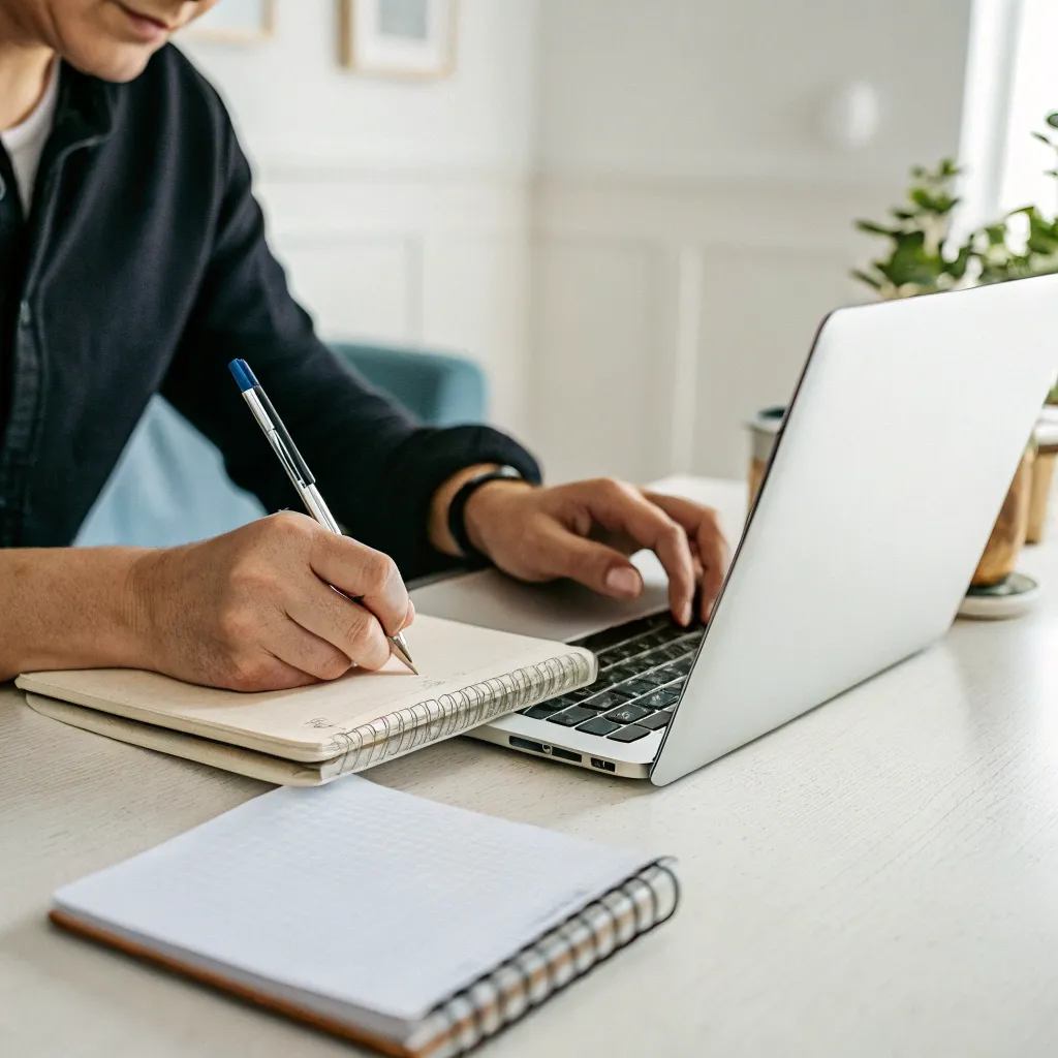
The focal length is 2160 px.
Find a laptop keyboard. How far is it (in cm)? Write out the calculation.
Pixel: (627, 681)
Endpoints: (562, 725), (702, 626)
Size in pixels = sqrt((702 - 562)^2 + (725 - 626)^2) = 171 px
Actual size ≈ 6.7 cm
Distance from the camera = focal length * actual size / size in pixels = 2160 * 6.7 / 171 = 84.6 cm
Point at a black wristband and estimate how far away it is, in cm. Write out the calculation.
Pixel: (461, 508)
Endpoints: (457, 543), (498, 467)
Size in pixels = sqrt((498 - 457)^2 + (543 - 467)^2) = 86 px
Actual size ≈ 4.2 cm
Distance from the camera = focal length * actual size / size in pixels = 2160 * 4.2 / 86 = 105.5 cm
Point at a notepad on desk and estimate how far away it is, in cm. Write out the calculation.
Pixel: (320, 709)
Endpoints: (37, 709), (591, 679)
Size in pixels = sqrt((591 - 37)^2 + (709 - 679)^2) = 555 px
Actual size ≈ 20.2 cm
Distance from the camera = focal length * actual size / size in pixels = 2160 * 20.2 / 555 = 78.6 cm
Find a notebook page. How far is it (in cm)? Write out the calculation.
Pixel: (355, 891)
Endpoints: (55, 899), (652, 857)
Size in pixels = sqrt((652 - 55)^2 + (899 - 857)^2) = 598 px
Actual size ≈ 18.5 cm
Distance from the camera = focal length * actual size / size in pixels = 2160 * 18.5 / 598 = 66.8 cm
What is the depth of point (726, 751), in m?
0.794
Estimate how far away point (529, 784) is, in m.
0.767
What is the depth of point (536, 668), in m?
0.805
